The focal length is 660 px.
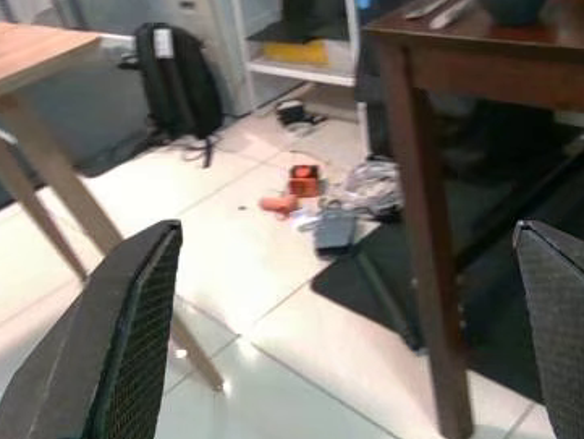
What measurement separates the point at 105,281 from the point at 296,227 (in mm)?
1567

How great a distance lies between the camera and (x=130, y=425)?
0.264 feet

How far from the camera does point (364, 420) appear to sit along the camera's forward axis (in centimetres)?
112.6

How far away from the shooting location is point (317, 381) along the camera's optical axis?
1.22 metres

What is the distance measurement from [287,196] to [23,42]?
2.941 feet

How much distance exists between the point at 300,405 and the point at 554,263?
1130 millimetres

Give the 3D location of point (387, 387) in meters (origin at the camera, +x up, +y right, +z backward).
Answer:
(-0.289, 0.166, -1.174)

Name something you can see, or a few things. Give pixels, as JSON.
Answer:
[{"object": "dark brown wooden bench", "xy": [568, 44]}]

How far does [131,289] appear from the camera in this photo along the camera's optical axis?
0.09 metres

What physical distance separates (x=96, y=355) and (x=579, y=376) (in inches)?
2.48

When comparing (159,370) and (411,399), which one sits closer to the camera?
(159,370)

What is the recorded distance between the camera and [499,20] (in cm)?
64.3

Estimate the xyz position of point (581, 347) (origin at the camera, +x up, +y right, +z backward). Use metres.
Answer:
(-0.017, 0.039, -0.090)

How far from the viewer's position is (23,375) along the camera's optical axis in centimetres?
8.1

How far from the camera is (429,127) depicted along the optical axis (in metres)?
0.77

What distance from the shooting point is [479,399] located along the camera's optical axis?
3.663ft
